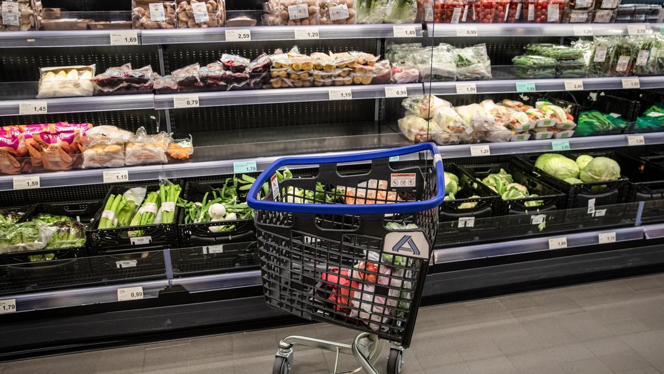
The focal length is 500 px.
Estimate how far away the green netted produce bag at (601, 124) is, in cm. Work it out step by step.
Endpoints: (576, 126), (627, 122)
Physical size ≈ 33.2 cm
Size in the image = √((627 - 576)² + (126 - 122)²) = 51 px
Distance from the camera = focal length · physical size / size in the image = 500 · 33.2 / 51 = 325.5 cm
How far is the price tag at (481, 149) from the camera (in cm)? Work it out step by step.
Endpoints: (470, 151), (490, 149)
Physical size ≈ 11.6 cm
Size in the image = √((490 - 470)² + (151 - 149)²) = 20 px
Distance from the camera = focal length · physical size / size in the image = 500 · 11.6 / 20 = 290.0 cm
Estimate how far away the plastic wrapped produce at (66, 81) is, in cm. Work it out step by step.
Endpoints: (38, 85), (94, 82)
Physical size ≈ 27.9 cm
Size in the image = √((94 - 38)² + (85 - 82)²) = 56 px
Distance from the camera = focal length · physical size / size in the image = 500 · 27.9 / 56 = 249.1 cm
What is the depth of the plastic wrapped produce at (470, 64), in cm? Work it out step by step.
Endpoints: (455, 61), (490, 61)
Physical size ≈ 21.1 cm
Size in the image = 490 - 455 = 35 px
Distance from the camera = focal length · physical size / size in the image = 500 · 21.1 / 35 = 301.4 cm
